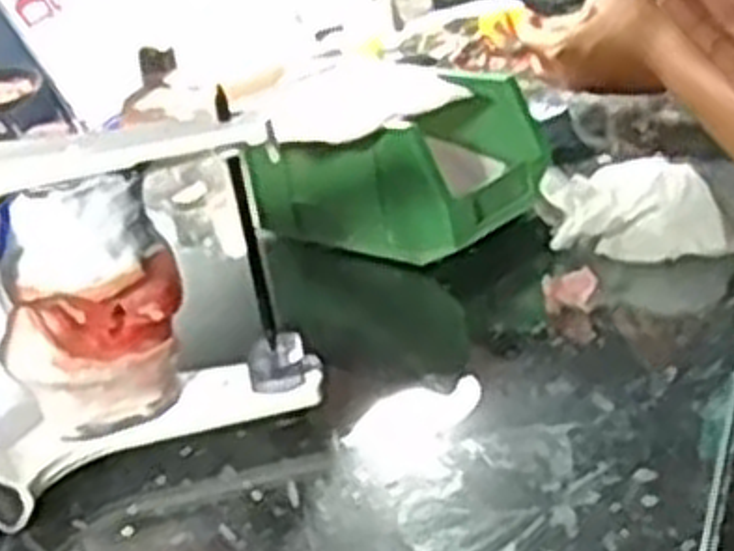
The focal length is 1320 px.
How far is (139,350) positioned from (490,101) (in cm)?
29.9

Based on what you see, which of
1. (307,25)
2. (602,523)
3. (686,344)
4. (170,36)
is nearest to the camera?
(602,523)

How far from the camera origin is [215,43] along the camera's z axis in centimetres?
110.7

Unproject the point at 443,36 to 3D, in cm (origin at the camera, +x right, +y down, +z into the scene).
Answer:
(7.4, -23.1, 127.2)

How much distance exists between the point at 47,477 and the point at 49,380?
44mm

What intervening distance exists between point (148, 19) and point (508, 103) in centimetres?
41.5

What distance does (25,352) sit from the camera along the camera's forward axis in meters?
0.567

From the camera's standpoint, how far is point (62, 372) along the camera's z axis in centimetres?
56.9

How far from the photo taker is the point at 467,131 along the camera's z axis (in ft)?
2.692

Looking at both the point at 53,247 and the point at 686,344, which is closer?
the point at 53,247

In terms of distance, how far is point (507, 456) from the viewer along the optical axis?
0.571 meters

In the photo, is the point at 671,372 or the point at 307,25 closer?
the point at 671,372

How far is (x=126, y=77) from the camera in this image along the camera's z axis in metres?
1.045

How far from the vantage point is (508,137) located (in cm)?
80.6

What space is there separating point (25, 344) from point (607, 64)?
490mm

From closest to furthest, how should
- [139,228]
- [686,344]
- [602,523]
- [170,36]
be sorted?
[602,523] → [139,228] → [686,344] → [170,36]

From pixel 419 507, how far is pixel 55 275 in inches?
7.08

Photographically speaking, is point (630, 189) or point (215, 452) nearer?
point (215, 452)

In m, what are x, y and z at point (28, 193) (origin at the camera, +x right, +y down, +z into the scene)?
(-0.139, -0.034, 0.548)

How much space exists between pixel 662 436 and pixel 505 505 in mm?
81

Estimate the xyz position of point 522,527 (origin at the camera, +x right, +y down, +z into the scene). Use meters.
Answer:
(0.061, 0.100, 0.519)

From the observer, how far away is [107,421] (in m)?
0.589

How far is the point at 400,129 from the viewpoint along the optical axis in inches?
28.94
